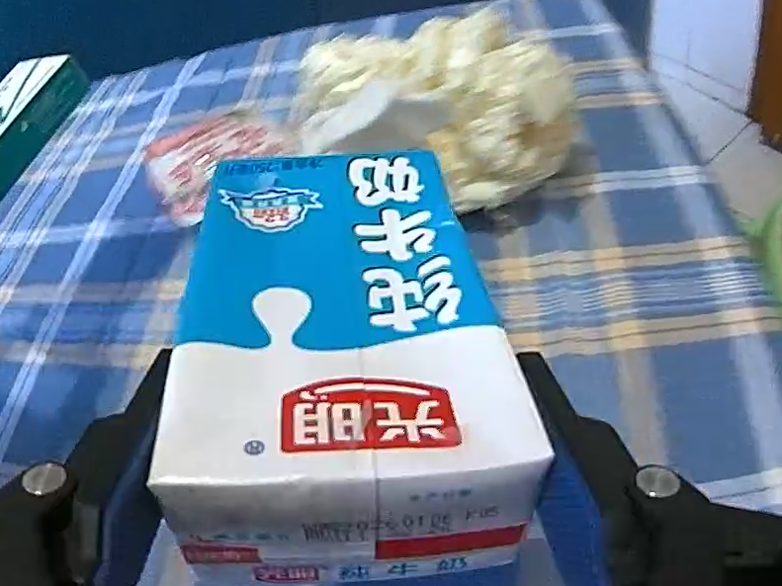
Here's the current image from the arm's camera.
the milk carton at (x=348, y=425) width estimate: 5.9 centimeters
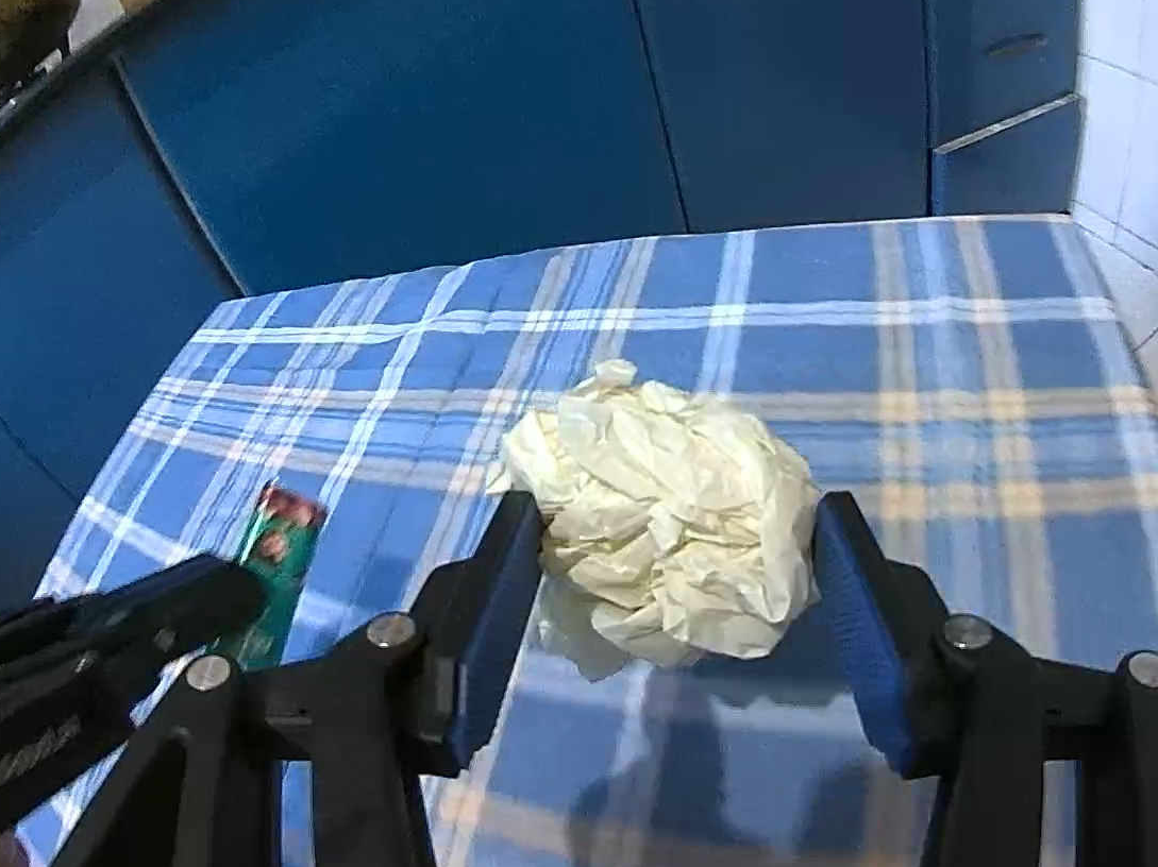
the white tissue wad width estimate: 4.8 centimeters
